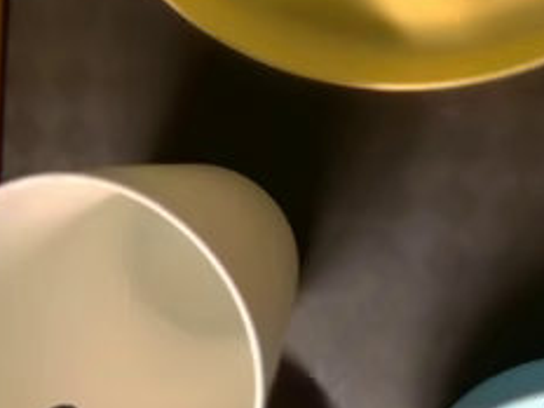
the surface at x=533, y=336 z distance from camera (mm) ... 214
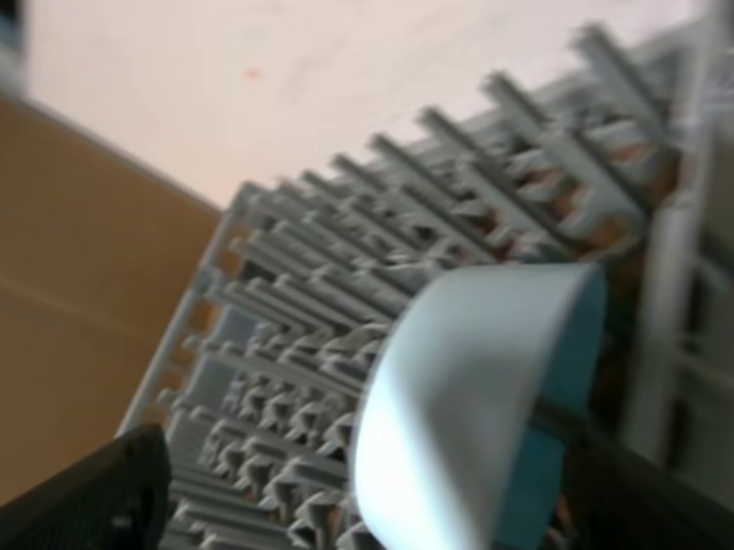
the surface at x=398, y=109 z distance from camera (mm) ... 409
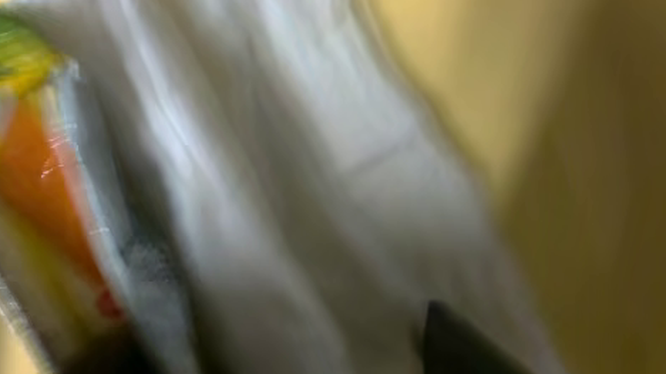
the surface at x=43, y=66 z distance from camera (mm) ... 67
